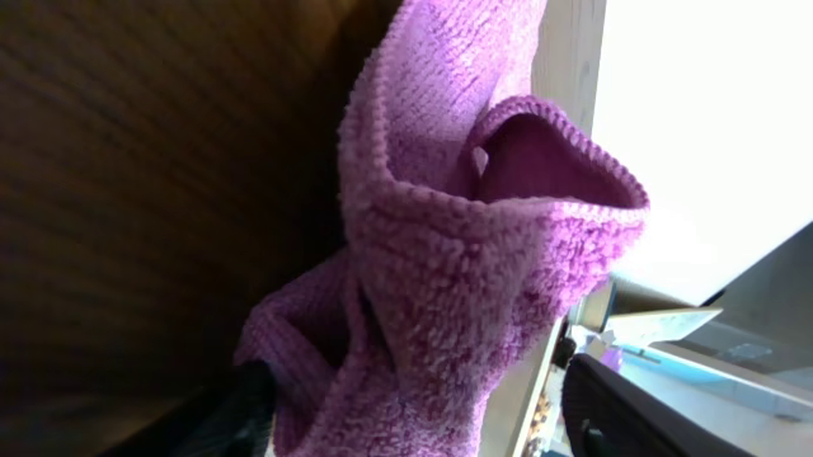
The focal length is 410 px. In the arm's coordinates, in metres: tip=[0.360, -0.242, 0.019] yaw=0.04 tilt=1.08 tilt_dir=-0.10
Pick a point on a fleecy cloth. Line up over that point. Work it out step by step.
Fleecy cloth: at (496, 210)
Going straight down, the gripper lands at: (406, 375)
Gap right in the image ≈ 0.003 m
Gap up in the image ≈ 0.047 m
Image right, in the arm's axes = (cos(yaw), sin(yaw)) = (cos(0.04), sin(0.04)) = (0.999, 0.040)
Image up, in the arm's axes = (-sin(yaw), cos(yaw)) = (-0.040, 0.999)
Move = gap right · image right + gap up · image up = 0.003 · (0.999, 0.040) + 0.047 · (-0.040, 0.999) = (0.001, 0.047) m
Goal = tip + move = (0.360, -0.242) + (0.001, 0.047) = (0.361, -0.195) m
Length of the move = √(0.001² + 0.047²) = 0.047 m
Lined up before moving (within 0.02 m)? 0.047 ≥ 0.02, so no
